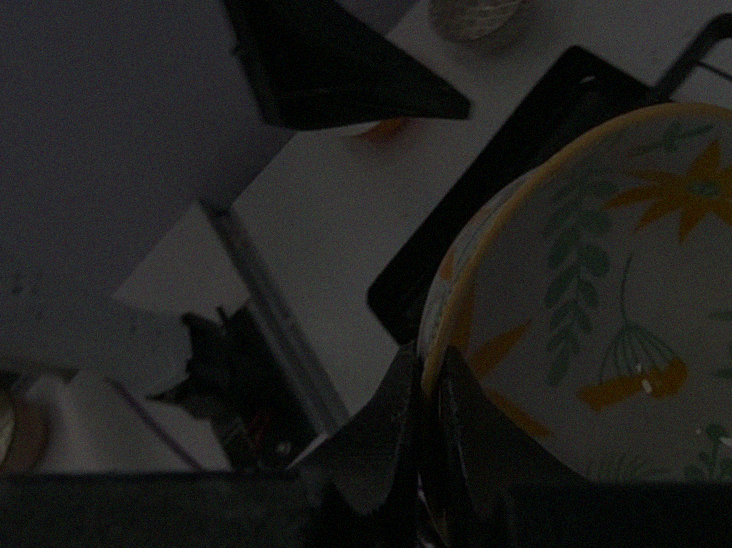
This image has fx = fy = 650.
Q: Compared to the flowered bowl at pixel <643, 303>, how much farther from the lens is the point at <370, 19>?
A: 64.6 cm
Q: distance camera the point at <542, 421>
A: 17.8 cm
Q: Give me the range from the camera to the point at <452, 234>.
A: 59.0 cm
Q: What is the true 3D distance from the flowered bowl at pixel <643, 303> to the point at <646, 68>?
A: 49.1 cm
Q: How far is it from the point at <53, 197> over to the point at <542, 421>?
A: 76.9 cm
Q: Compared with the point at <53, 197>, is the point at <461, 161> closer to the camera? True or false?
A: true
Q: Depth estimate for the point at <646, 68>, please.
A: 58.7 cm
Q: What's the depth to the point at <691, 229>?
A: 17.0 cm
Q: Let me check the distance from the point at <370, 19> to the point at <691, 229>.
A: 73.2 cm
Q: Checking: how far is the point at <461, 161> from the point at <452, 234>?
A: 12.7 cm
